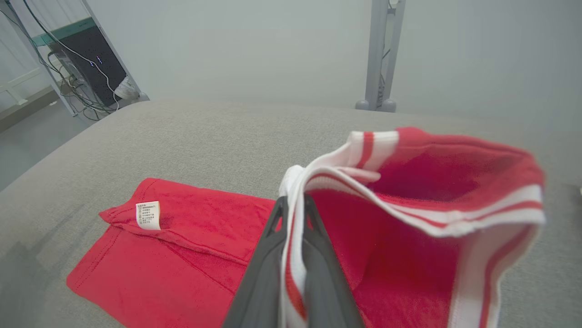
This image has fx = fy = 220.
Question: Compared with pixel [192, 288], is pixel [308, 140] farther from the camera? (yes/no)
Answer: yes

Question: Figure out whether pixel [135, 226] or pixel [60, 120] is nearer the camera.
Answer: pixel [135, 226]

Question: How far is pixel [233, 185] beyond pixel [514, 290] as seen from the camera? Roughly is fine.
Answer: 5in

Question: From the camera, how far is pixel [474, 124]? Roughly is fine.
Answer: 13in

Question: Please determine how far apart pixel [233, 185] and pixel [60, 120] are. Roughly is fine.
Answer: 82in

